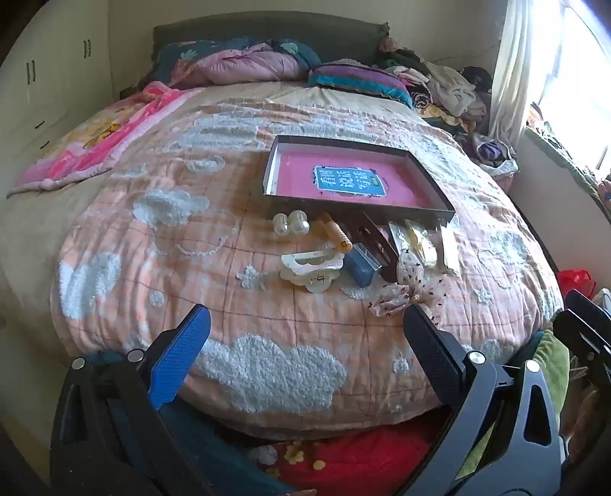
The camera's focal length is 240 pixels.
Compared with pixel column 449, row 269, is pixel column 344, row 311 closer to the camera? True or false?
True
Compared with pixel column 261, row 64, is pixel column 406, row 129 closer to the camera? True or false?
True
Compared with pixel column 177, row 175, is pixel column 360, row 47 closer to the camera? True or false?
False
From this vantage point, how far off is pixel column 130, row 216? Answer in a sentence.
The depth is 0.298 m.
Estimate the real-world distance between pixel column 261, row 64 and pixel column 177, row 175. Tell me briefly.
Looks like 1.110 m.
